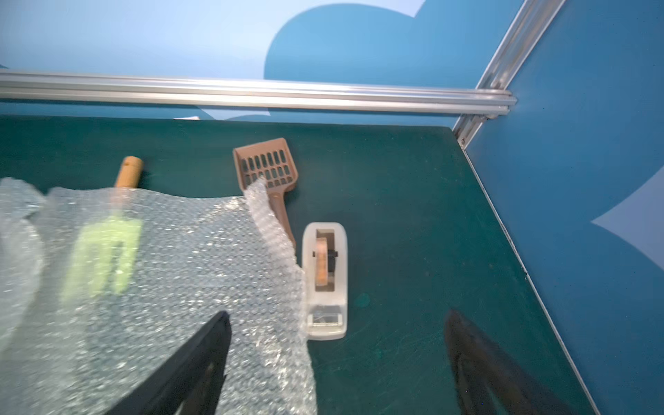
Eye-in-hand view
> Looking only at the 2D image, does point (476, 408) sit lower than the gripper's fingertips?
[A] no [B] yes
B
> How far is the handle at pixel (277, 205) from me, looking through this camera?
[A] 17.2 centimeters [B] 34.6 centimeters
B
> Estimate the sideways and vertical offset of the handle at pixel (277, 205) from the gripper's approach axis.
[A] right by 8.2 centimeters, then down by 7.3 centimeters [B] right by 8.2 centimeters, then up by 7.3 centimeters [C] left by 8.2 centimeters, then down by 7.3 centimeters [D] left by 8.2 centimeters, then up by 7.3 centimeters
C
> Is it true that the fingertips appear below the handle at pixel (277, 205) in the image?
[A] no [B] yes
B
